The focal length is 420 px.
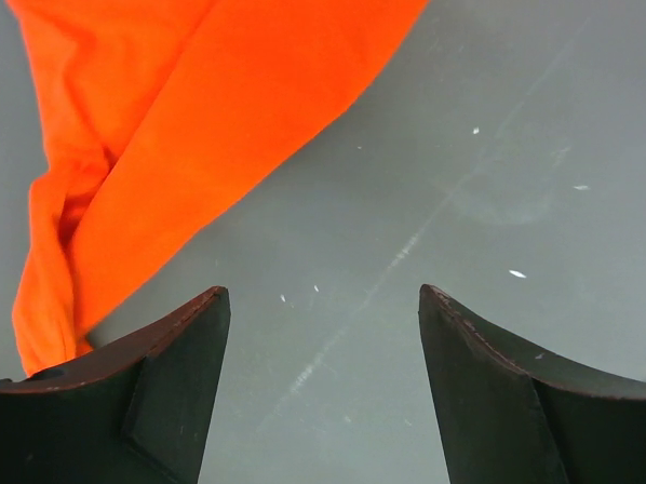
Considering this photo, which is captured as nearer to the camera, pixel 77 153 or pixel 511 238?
pixel 77 153

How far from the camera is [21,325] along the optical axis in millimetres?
223

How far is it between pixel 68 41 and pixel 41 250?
0.105 metres

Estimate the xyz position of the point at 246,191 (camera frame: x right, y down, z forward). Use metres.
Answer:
(-0.041, -0.027, 0.226)

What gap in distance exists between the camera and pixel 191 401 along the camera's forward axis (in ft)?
0.356

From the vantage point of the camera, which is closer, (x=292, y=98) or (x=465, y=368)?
(x=465, y=368)

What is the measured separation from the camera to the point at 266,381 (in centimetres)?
26.7

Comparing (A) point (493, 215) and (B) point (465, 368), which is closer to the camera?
(B) point (465, 368)

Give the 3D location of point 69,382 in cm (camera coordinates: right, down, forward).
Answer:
(-3.9, 2.2, 6.5)

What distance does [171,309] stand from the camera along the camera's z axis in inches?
10.10

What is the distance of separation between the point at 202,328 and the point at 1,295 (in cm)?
21.4

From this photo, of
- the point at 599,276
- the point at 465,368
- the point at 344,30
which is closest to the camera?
the point at 465,368

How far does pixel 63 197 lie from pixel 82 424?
17.8cm

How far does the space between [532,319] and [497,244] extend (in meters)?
0.054

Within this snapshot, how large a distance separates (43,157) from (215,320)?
7.09 inches

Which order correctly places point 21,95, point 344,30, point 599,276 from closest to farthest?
point 344,30, point 21,95, point 599,276

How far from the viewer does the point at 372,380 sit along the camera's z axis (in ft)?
0.878

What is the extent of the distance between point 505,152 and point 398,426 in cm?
18.3

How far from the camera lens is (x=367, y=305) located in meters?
0.257

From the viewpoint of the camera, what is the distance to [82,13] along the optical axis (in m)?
0.205

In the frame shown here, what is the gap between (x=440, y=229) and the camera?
0.247 metres

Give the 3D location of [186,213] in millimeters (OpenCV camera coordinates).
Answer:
(-72, -15, 223)

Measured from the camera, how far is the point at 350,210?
244 millimetres
